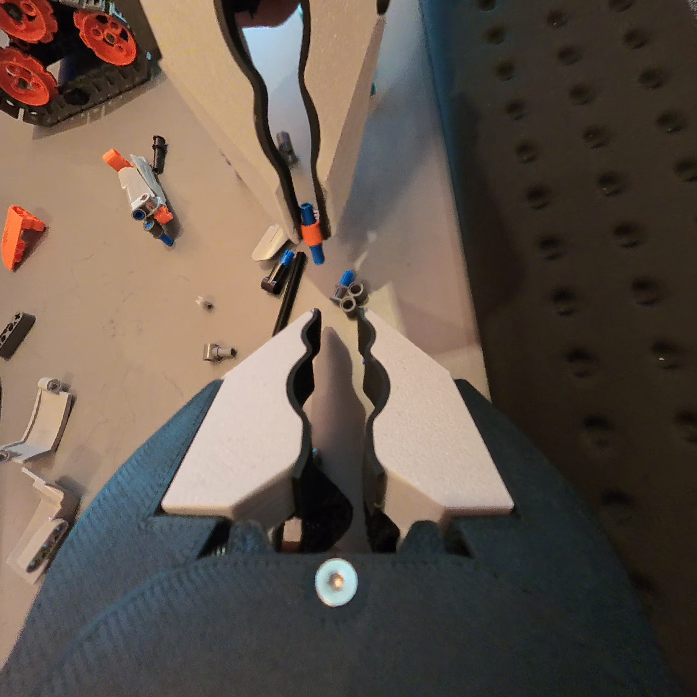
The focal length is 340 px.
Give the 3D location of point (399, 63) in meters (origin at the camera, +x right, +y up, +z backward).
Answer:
(0.029, 0.161, -0.192)

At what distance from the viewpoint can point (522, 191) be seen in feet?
0.439

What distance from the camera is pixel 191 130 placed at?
0.222 meters

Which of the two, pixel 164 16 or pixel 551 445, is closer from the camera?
pixel 164 16

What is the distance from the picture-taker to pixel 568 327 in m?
0.117

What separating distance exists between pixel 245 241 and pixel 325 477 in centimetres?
13.2

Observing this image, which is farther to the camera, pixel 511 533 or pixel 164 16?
pixel 164 16

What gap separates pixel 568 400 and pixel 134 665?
0.123 metres

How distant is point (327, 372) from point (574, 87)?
0.156 m

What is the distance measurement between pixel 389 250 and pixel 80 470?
0.198m

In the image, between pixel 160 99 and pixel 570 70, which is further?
pixel 160 99

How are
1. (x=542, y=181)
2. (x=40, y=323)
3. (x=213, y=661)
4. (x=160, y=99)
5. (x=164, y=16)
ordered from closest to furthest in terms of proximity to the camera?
(x=213, y=661), (x=164, y=16), (x=542, y=181), (x=40, y=323), (x=160, y=99)

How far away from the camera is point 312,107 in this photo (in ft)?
0.338

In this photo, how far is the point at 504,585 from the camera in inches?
1.94

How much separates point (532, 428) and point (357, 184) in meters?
0.142

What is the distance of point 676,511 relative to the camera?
0.098 meters

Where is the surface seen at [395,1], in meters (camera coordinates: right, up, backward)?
(0.028, 0.209, -0.205)

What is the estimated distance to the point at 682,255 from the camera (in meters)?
0.114

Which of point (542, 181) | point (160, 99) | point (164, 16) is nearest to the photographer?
point (164, 16)

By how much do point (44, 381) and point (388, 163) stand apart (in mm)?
222

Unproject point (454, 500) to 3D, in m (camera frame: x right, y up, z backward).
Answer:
(0.020, -0.029, -0.065)

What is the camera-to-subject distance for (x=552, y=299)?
0.121 meters

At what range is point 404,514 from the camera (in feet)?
0.227
